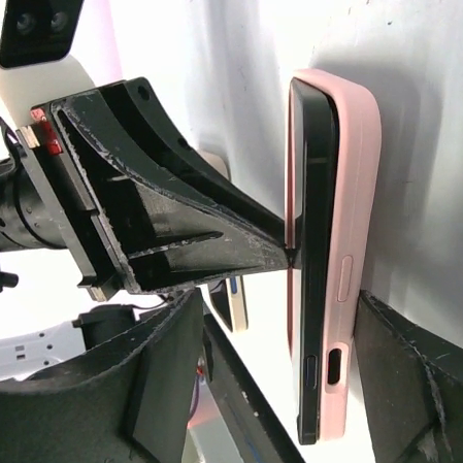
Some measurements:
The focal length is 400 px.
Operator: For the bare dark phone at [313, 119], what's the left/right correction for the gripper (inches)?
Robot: right by 0.4
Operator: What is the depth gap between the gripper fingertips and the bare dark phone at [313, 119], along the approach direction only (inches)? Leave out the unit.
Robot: 0.6
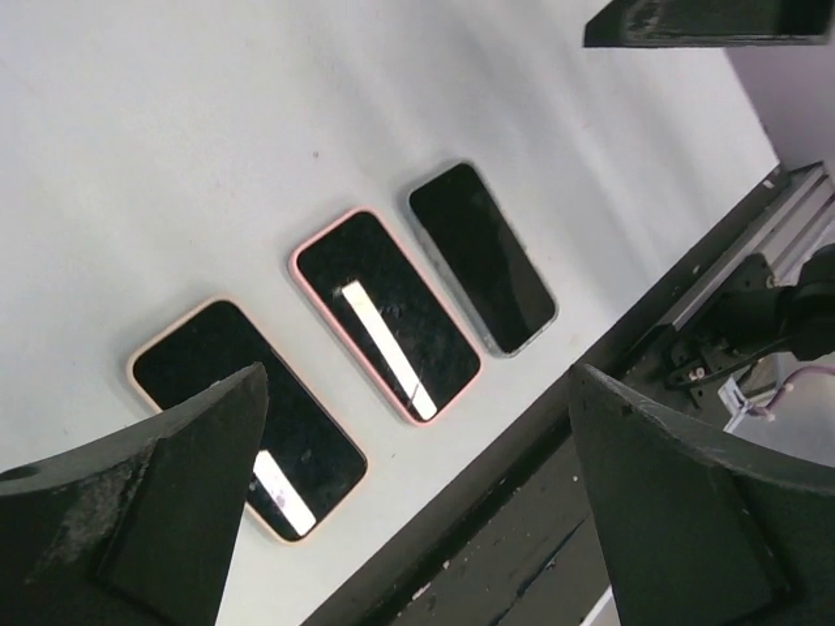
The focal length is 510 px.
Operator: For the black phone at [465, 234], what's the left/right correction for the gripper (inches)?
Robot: right by 1.4
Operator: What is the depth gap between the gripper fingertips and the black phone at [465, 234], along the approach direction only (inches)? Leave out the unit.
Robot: 8.4
